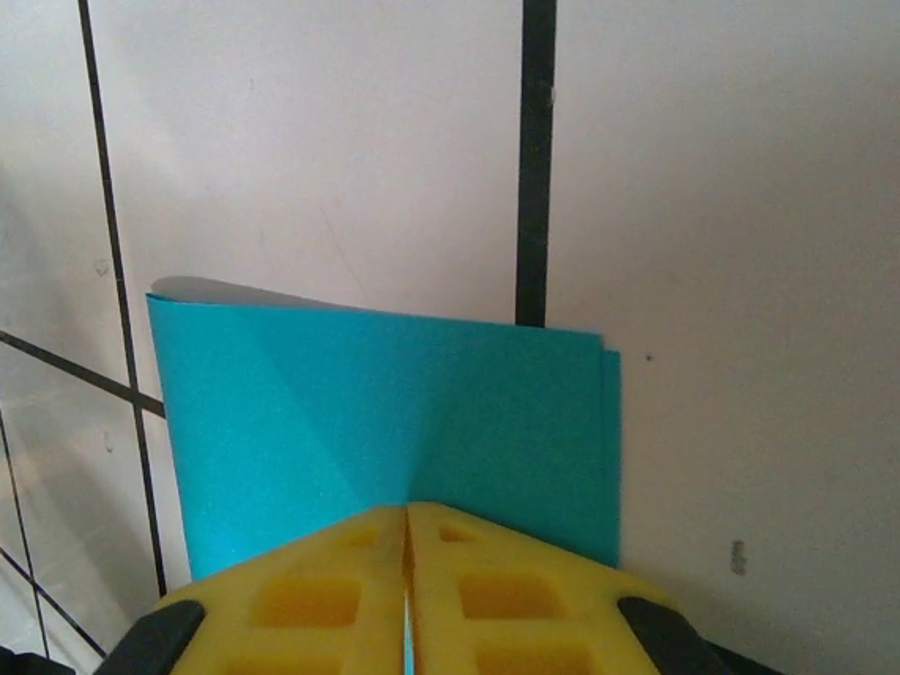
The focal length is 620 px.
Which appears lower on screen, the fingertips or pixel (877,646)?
In the camera image, pixel (877,646) appears lower than the fingertips.

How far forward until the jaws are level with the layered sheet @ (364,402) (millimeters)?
The layered sheet @ (364,402) is 11 millimeters ahead.

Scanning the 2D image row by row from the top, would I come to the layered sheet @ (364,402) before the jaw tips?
Yes.

